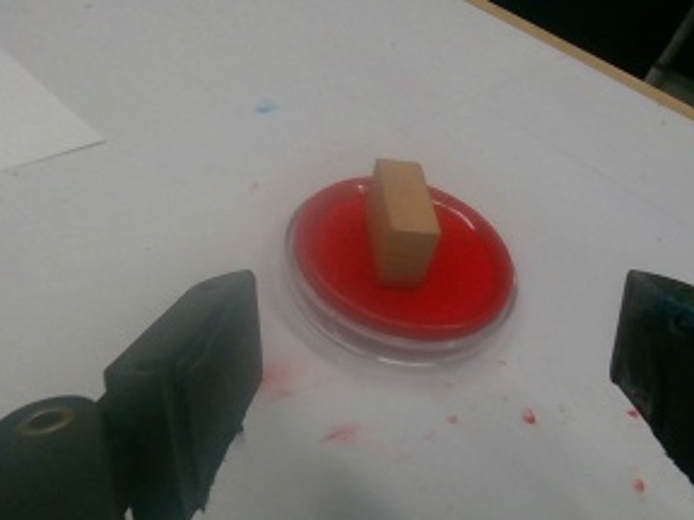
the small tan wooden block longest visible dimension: 4 cm.
